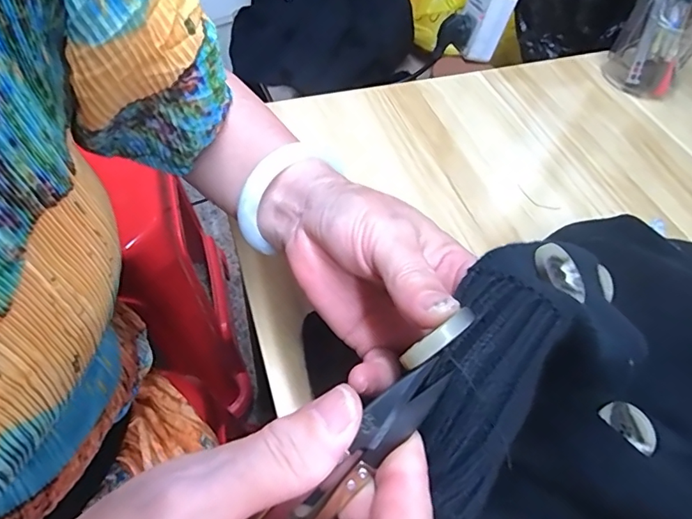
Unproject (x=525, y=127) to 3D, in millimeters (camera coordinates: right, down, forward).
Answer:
(183, -136, 494)

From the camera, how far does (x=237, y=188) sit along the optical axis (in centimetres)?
27.8

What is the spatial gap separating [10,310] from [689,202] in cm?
51.9

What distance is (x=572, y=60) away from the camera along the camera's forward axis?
1.849ft

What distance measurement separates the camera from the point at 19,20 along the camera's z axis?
179 millimetres

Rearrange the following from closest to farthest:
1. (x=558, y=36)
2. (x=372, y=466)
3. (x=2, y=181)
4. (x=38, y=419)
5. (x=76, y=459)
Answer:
1. (x=372, y=466)
2. (x=2, y=181)
3. (x=38, y=419)
4. (x=76, y=459)
5. (x=558, y=36)

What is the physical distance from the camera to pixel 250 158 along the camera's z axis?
273 millimetres

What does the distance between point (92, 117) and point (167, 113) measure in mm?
39

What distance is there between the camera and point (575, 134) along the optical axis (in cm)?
49.4

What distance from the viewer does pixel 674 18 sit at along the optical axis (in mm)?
471

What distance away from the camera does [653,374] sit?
0.258 meters

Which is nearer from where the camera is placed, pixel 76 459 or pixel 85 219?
pixel 85 219

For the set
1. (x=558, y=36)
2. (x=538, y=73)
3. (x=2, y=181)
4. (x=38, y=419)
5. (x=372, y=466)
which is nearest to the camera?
(x=372, y=466)

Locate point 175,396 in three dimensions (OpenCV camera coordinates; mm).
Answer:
(-149, 118, 433)

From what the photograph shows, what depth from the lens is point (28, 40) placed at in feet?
0.606

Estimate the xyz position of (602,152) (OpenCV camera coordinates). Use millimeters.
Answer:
(252, -107, 480)

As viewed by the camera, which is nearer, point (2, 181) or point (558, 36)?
point (2, 181)

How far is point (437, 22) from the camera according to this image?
0.759 metres

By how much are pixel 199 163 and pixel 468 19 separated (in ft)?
1.468

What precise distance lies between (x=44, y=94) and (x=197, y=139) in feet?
0.276

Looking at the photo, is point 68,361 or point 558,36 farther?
point 558,36

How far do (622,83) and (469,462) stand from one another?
544 mm

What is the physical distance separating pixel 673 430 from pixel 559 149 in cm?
30.1
